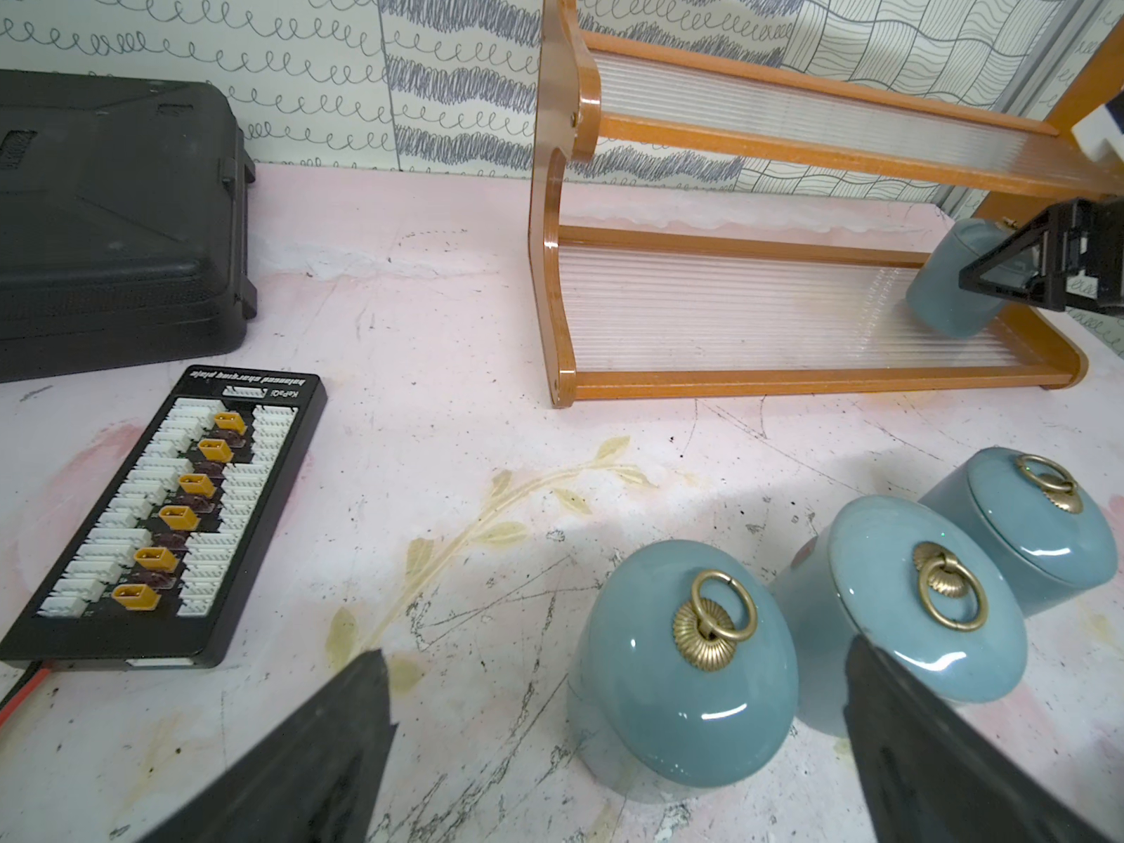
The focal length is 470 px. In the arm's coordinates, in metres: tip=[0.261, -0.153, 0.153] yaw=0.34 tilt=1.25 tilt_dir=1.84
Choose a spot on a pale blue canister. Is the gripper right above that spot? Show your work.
Pale blue canister: at (1016, 501)
Spot straight below the gripper: (555, 792)
Gap right in the picture ~ 0.212 m
Gap up in the picture ~ 0.102 m
Picture right, in the arm's axes = (cos(yaw), sin(yaw)) = (cos(0.34), sin(0.34)) = (0.943, 0.333)
Picture up, in the arm's axes = (-sin(yaw), cos(yaw)) = (-0.333, 0.943)
Move = gap right * picture right + gap up * picture up = 0.212 * (0.943, 0.333) + 0.102 * (-0.333, 0.943) = (0.166, 0.167) m
Goal = tip + move = (0.261, -0.153) + (0.166, 0.167) = (0.427, 0.014) m
Length of the move = sqrt(0.166**2 + 0.167**2) = 0.235 m
Lined up (within 0.02 m)? 0.235 >= 0.02, so no
